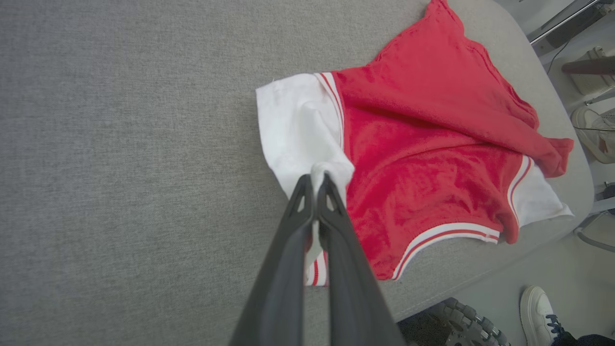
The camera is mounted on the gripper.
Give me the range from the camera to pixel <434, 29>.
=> Pixel <434, 29> sits about 301 mm away.
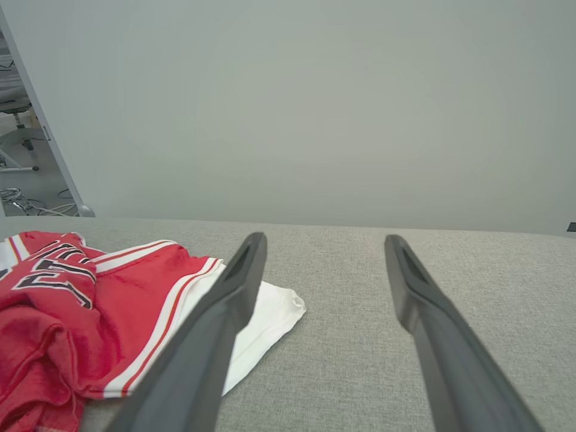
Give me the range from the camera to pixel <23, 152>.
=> Pixel <23, 152> sits about 2327 mm away.
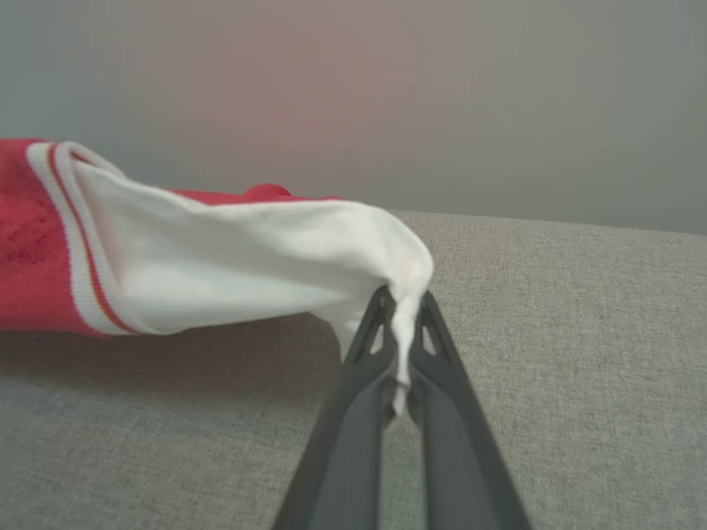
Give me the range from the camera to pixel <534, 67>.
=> Pixel <534, 67> sits about 349 mm away.
